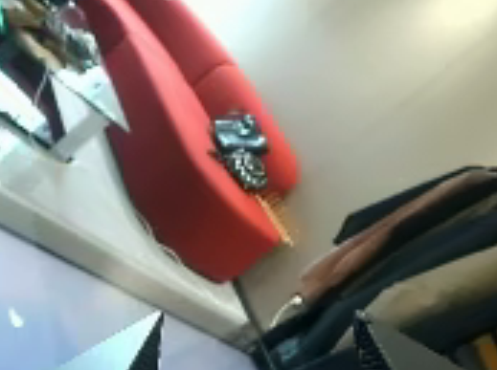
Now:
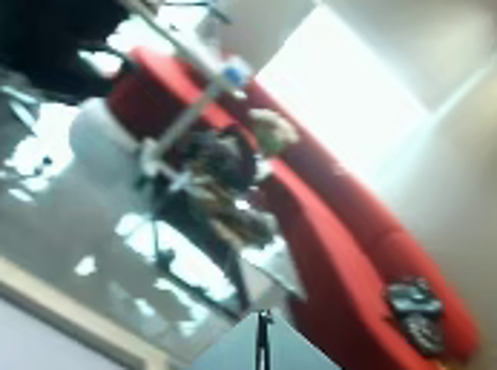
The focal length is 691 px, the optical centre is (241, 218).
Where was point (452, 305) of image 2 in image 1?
[277, 142]
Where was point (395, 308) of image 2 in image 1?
[220, 143]
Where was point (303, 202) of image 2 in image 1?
[127, 25]
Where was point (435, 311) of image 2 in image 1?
[259, 146]
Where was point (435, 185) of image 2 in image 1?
[265, 17]
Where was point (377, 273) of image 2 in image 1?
[204, 107]
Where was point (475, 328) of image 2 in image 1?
[295, 164]
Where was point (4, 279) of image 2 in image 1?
out of view
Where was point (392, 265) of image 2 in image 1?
[217, 99]
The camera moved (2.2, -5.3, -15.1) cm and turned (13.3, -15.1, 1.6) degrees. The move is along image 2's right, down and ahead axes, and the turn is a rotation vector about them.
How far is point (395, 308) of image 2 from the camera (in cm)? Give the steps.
Match in image 1: (220, 143)
Lens distortion: small
Corrected for the turn = (220, 143) rotated by (-13.3, 15.1, -1.6) degrees = (406, 303)
Shift in x = 406 - 395 = 11 px
Pixels from centre = 406 - 241 = 165 px
Depth = (focal length · move right - pixels from centre · move ahead) / shift = (691 · 2.2 - 165 · (-15.1)) / 11 = (1520.2 - (-2491.5)) / 11 = 4011.7 / 11 = 364.7 cm
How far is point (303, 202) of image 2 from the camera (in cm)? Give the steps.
Match in image 1: (127, 25)
Lens distortion: small
Corrected for the turn = (127, 25) rotated by (-13.3, 15.1, -1.6) degrees = (309, 193)
Shift in y = 193 - 202 = -9 px, too small to triangulate
Depth ≈ 406.2 cm
